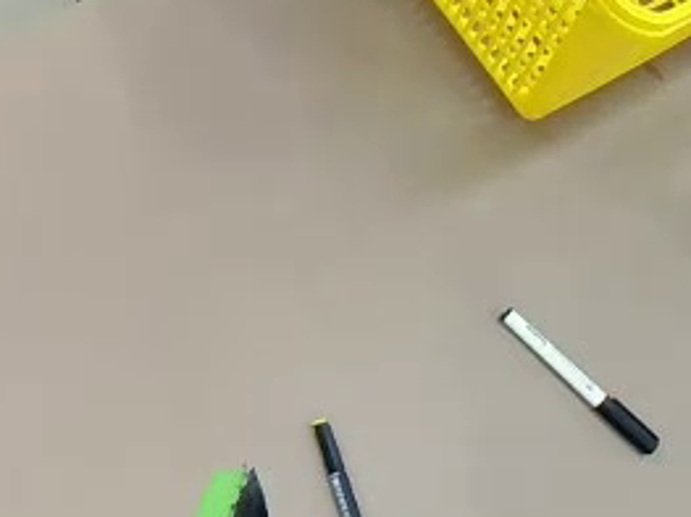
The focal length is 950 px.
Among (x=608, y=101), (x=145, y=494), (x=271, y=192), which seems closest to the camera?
(x=145, y=494)

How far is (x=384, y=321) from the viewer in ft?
1.973

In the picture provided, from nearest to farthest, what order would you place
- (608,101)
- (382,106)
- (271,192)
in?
1. (271,192)
2. (382,106)
3. (608,101)

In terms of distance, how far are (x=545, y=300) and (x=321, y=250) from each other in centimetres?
15.5

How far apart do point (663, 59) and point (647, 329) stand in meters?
0.240

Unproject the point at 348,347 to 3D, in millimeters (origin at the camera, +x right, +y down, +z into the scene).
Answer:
(1, 55, 590)

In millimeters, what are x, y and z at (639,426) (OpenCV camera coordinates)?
(193, 114, 605)

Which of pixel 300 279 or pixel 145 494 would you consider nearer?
pixel 145 494

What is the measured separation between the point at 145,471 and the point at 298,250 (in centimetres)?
16.9

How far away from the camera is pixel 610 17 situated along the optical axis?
496 millimetres

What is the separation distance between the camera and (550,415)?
0.603 m

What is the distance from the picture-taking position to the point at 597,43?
21.96 inches

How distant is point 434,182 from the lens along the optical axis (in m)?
0.645

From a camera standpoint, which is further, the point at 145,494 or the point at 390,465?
the point at 390,465

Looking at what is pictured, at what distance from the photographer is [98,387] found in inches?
21.52

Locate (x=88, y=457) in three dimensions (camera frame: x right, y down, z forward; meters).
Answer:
(-0.149, 0.116, 0.530)

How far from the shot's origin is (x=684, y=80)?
0.733 metres

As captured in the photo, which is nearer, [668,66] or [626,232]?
[626,232]

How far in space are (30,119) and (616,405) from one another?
0.426 metres

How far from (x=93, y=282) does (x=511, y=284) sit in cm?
27.1

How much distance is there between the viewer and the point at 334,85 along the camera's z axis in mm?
655

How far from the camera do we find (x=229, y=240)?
0.597m

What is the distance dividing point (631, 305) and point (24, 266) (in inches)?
15.98
